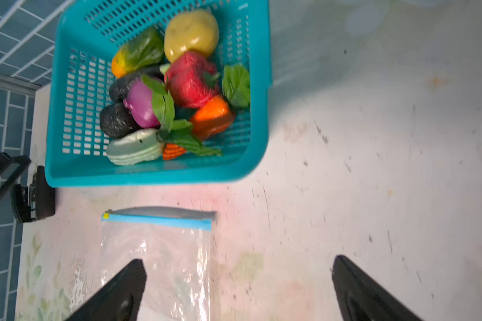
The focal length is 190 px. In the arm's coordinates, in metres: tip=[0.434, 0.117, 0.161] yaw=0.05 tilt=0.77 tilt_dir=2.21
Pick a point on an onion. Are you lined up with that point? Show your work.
Onion: at (137, 102)
Where the gripper would land if lowered straight down: (295, 221)
Error right in the picture ≈ -0.196 m
Error up in the picture ≈ 0.149 m
Picture right, in the arm's axes = (cos(yaw), sin(yaw)) = (cos(0.05), sin(0.05)) = (0.999, 0.050)
Picture up, in the arm's axes = (-sin(yaw), cos(yaw)) = (-0.050, 0.999)
Move = error right · picture right + error up · picture up = -0.196 · (0.999, 0.050) + 0.149 · (-0.050, 0.999) = (-0.203, 0.139) m
Target = tip + move = (0.434, 0.117) + (-0.203, 0.139) = (0.231, 0.256) m
Distance to move = √((-0.203)² + 0.139²) = 0.246 m
Lined up (within 0.02 m)? 0.246 ≥ 0.02, so no
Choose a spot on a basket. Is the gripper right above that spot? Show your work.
Basket: at (126, 3)
Where the gripper would land if lowered straight down: (295, 221)
Error right in the picture ≈ -0.200 m
Error up in the picture ≈ 0.278 m
Picture right, in the arm's axes = (cos(yaw), sin(yaw)) = (cos(0.05), sin(0.05)) = (0.999, 0.050)
Picture up, in the arm's axes = (-sin(yaw), cos(yaw)) = (-0.050, 0.999)
Move = error right · picture right + error up · picture up = -0.200 · (0.999, 0.050) + 0.278 · (-0.050, 0.999) = (-0.214, 0.268) m
Target = tip + move = (0.434, 0.117) + (-0.214, 0.268) = (0.220, 0.385) m
Distance to move = √((-0.214)² + 0.268²) = 0.343 m
Lined up (within 0.02 m)? 0.343 ≥ 0.02, so no
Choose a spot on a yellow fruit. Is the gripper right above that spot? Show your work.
Yellow fruit: at (191, 30)
Where the gripper would land if lowered straight down: (295, 221)
Error right in the picture ≈ -0.105 m
Error up in the picture ≈ 0.224 m
Picture right, in the arm's axes = (cos(yaw), sin(yaw)) = (cos(0.05), sin(0.05)) = (0.999, 0.050)
Picture up, in the arm's axes = (-sin(yaw), cos(yaw)) = (-0.050, 0.999)
Move = error right · picture right + error up · picture up = -0.105 · (0.999, 0.050) + 0.224 · (-0.050, 0.999) = (-0.116, 0.219) m
Target = tip + move = (0.434, 0.117) + (-0.116, 0.219) = (0.318, 0.336) m
Distance to move = √((-0.116)² + 0.219²) = 0.248 m
Lined up (within 0.02 m)? 0.248 ≥ 0.02, so no
